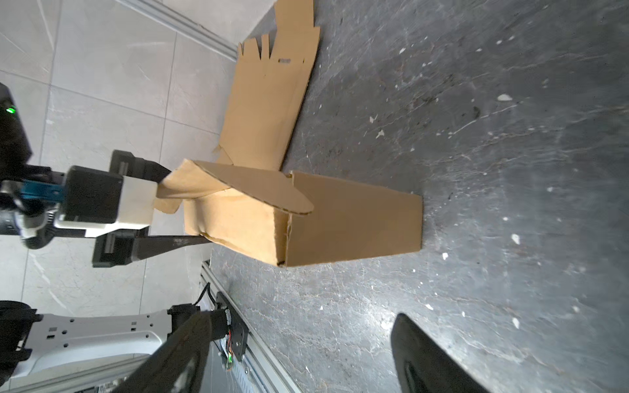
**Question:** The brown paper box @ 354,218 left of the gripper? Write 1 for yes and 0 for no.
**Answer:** 0

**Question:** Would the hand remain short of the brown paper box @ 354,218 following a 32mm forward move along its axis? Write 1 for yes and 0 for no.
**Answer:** 1

